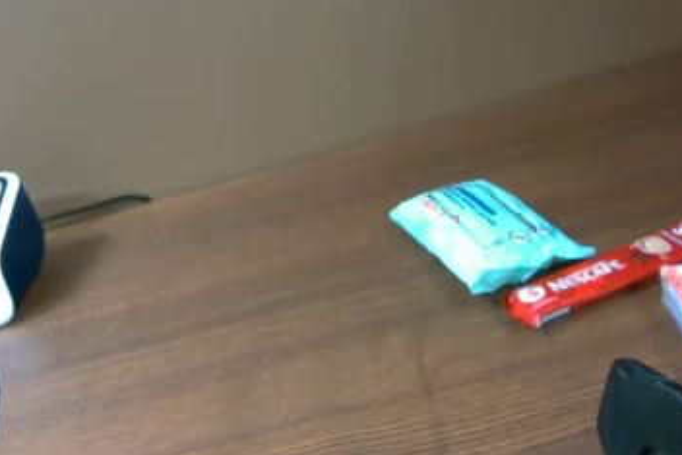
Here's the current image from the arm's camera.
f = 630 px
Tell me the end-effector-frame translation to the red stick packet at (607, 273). right 175 mm, then down 138 mm, then forward 226 mm
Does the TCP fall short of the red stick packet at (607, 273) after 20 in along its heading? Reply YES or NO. NO
